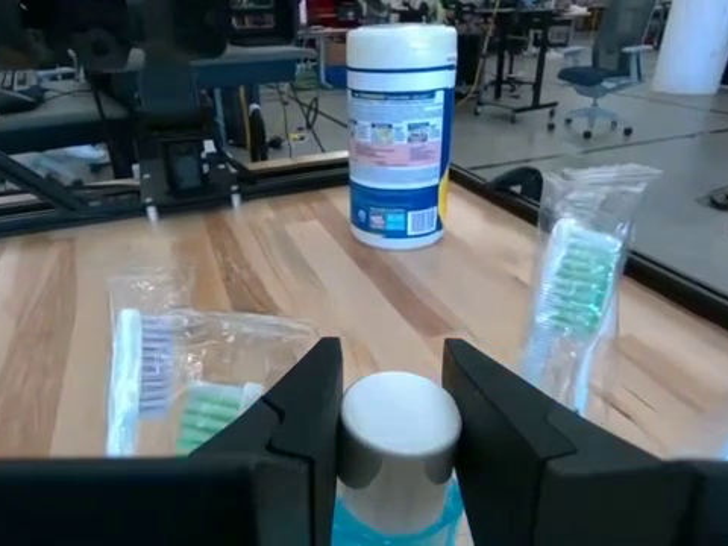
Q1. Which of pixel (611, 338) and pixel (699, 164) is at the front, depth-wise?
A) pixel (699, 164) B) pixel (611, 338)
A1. B)

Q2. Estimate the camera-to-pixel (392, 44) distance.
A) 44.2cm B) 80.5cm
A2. A)

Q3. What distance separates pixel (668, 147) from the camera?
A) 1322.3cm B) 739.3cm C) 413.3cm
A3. C)

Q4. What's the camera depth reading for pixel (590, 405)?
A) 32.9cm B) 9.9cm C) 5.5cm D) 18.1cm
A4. A)

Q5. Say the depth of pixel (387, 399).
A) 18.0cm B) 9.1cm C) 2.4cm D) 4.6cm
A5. B)

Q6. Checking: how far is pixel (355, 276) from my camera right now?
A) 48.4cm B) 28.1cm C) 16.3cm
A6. A)

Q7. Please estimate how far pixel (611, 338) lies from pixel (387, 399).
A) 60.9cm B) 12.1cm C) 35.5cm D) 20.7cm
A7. C)

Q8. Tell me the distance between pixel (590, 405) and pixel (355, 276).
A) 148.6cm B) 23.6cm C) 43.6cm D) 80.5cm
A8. B)

